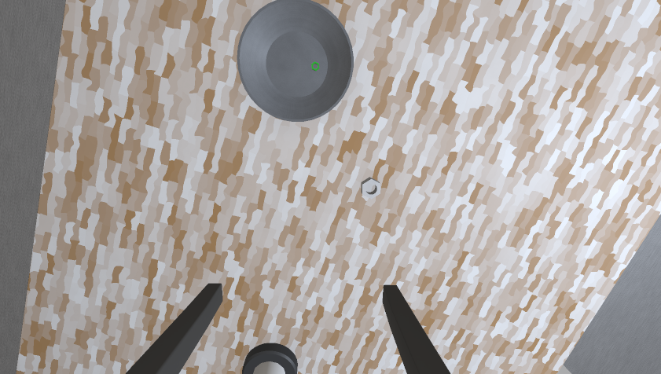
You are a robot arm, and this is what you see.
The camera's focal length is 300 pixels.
**Question:** farther from camera: the plate at [290, 57] or the spot at [41, 174]?
**Answer:** the spot at [41, 174]

**Question:** Given 80 centimetres, is the nut at [370, 193] nearer the camera than that? (yes/no)
**Answer:** yes

**Question:** What is the distance between the camera and the spot at [186, 113]? Round it. Don't use digits.
**Answer:** forty centimetres

**Question:** Check: the spot at [83, 177] nearer than 100 centimetres to camera? (yes/no)
**Answer:** yes

